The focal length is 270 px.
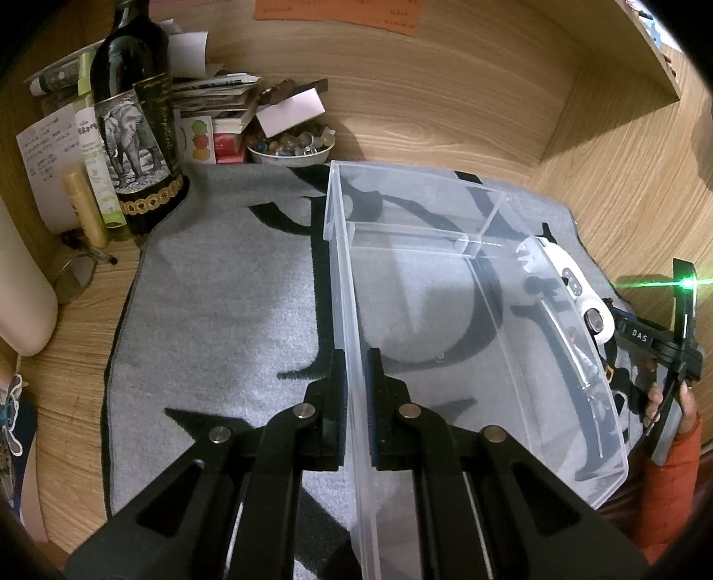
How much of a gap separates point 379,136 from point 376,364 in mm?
367

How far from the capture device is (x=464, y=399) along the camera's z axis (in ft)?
0.565

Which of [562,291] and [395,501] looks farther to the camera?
[562,291]

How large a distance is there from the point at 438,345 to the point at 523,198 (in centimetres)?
33.1

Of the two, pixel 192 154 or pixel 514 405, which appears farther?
pixel 192 154

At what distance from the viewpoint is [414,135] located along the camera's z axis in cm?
36.8

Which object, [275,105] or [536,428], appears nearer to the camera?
[536,428]

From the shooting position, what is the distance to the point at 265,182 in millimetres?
262

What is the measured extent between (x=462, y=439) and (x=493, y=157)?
0.490 m

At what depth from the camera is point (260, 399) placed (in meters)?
0.150

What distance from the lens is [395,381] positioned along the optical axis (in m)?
0.096

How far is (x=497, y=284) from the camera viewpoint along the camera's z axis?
0.766ft

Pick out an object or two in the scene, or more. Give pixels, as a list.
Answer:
- clear box (468, 312)

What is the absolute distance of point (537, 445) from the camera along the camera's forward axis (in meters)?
0.152

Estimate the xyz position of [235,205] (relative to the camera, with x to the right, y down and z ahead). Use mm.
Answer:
(-121, -84, 248)

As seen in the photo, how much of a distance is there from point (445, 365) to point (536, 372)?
9.1 centimetres

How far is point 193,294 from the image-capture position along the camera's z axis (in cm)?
18.6

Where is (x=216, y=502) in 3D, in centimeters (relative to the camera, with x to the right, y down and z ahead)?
(-3.2, 4.9, 4.2)
